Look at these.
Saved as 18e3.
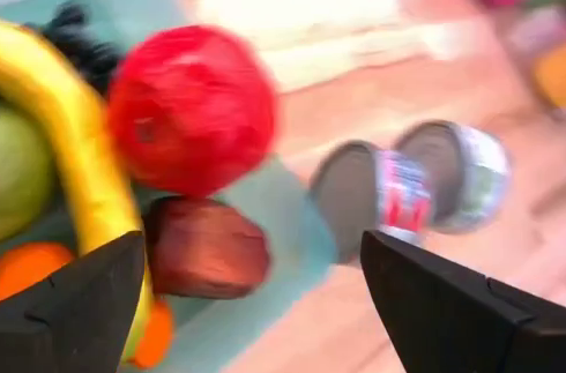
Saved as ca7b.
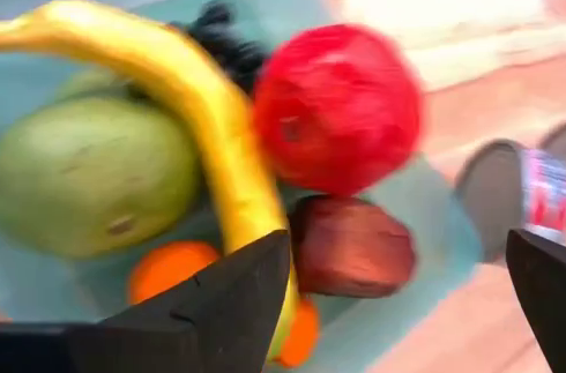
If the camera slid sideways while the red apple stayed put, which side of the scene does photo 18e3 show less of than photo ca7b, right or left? Left.
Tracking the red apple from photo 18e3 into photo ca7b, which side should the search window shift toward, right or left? Right.
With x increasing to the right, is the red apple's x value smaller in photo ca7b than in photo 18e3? No.
